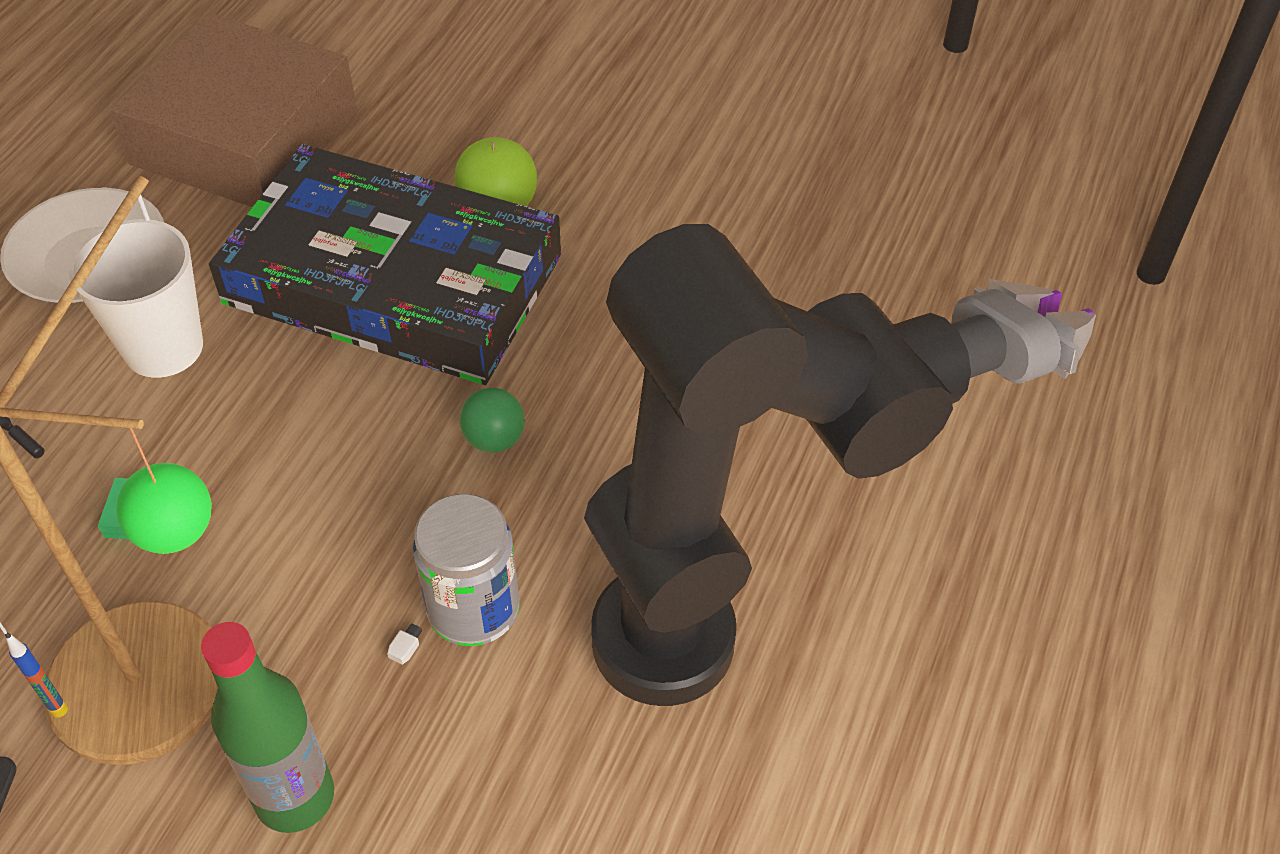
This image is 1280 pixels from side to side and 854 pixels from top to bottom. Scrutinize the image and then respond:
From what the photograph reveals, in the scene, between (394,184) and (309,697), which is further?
(394,184)

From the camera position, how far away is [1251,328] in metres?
1.370

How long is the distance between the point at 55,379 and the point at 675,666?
0.642m

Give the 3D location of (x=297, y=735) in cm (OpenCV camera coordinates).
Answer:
(-23.1, 20.8, 97.5)

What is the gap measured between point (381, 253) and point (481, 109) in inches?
11.20

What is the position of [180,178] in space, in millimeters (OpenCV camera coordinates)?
(-468, -253, 1477)

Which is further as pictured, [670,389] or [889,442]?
[889,442]

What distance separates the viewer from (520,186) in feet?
4.617

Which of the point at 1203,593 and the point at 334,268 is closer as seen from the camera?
the point at 1203,593

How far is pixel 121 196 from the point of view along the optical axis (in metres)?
1.438

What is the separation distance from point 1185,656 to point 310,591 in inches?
27.91

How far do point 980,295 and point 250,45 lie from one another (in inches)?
33.27

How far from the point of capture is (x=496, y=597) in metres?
1.112

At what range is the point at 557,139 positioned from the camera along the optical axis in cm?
152.6

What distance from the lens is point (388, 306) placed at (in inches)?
51.38

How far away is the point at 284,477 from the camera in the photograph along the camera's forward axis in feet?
4.130

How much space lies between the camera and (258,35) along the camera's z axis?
1.512 meters

